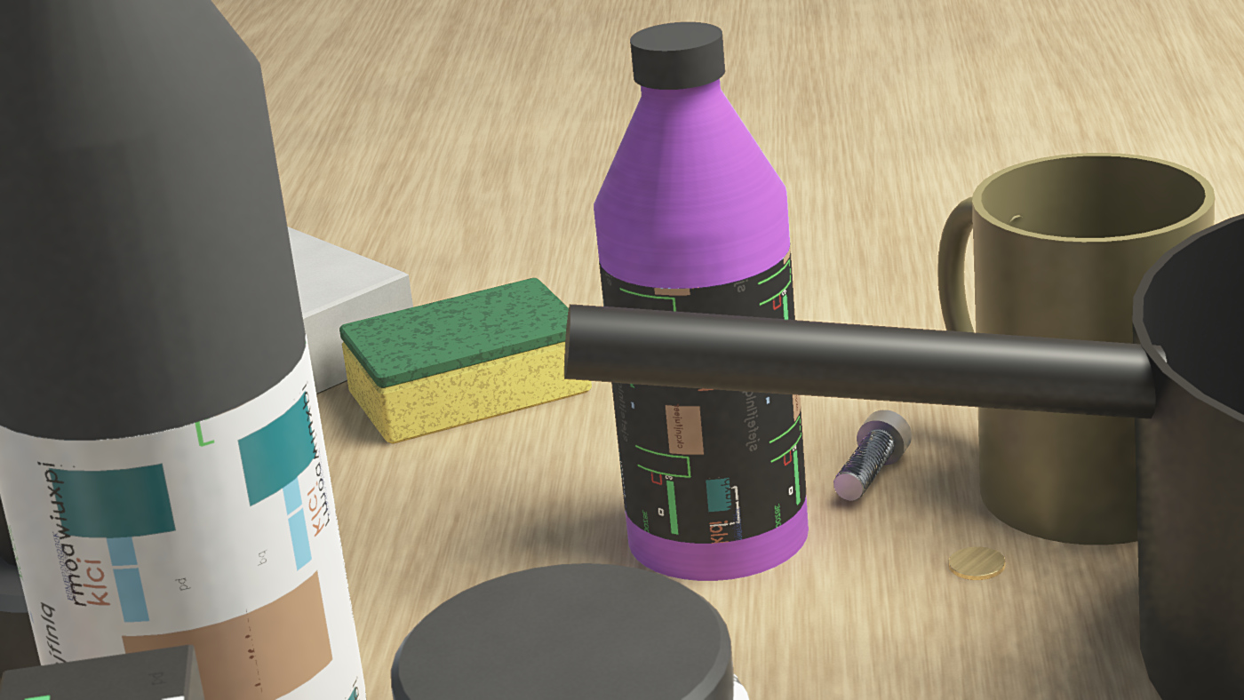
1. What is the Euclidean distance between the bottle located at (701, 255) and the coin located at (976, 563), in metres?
0.147
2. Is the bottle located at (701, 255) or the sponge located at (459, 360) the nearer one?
bottle
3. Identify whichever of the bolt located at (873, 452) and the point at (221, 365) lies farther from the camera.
bolt located at (873, 452)
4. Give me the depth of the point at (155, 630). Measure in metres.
0.591
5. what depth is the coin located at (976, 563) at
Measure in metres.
0.767
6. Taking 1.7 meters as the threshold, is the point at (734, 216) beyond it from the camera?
No.
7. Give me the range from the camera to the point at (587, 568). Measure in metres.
0.500
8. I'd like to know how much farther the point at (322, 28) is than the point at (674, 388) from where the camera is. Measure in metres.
0.674
